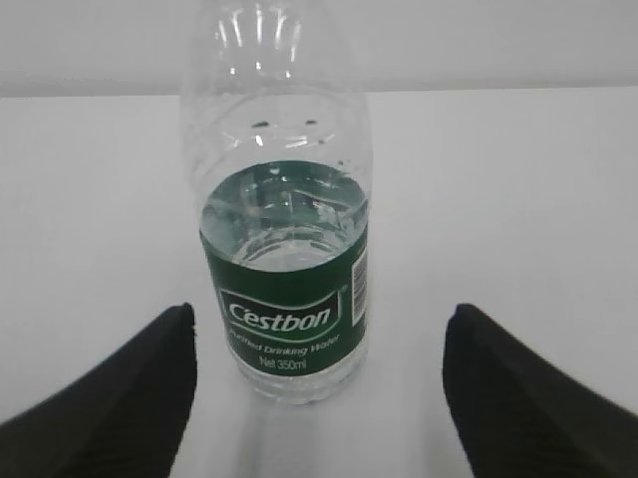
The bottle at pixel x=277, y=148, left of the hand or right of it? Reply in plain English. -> That's left.
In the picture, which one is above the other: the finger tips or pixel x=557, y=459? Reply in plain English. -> In the picture, the finger tips are above pixel x=557, y=459.
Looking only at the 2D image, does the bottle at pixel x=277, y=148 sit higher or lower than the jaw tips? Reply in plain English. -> In the 2D image, the bottle at pixel x=277, y=148 appears higher than the jaw tips.
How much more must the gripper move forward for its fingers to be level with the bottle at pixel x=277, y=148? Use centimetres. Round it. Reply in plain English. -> Roughly 24 cm ahead of the tips.
